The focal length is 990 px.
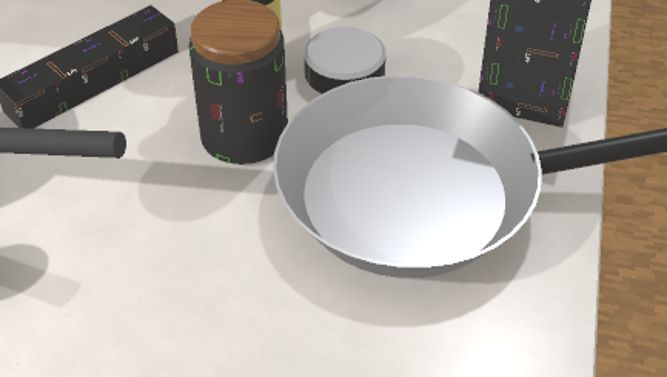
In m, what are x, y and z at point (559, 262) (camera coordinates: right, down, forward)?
(0.197, 0.064, 0.876)

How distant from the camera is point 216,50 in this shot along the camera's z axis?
0.855 metres

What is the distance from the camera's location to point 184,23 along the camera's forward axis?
110.8 centimetres

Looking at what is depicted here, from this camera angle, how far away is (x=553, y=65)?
3.082ft

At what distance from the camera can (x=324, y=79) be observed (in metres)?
1.002

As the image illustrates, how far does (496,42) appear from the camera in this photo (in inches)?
37.06

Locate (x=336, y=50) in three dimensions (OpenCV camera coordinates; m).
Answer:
(0.003, -0.143, 1.020)

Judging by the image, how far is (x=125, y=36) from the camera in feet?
3.366

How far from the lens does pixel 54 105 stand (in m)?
0.992

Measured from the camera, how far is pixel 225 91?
88.1cm

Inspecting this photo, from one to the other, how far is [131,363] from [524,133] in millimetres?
406

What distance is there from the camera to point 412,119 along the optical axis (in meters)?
0.987

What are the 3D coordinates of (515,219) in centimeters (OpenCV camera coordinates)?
(15.8, 2.6, 87.2)

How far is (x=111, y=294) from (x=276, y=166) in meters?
0.181
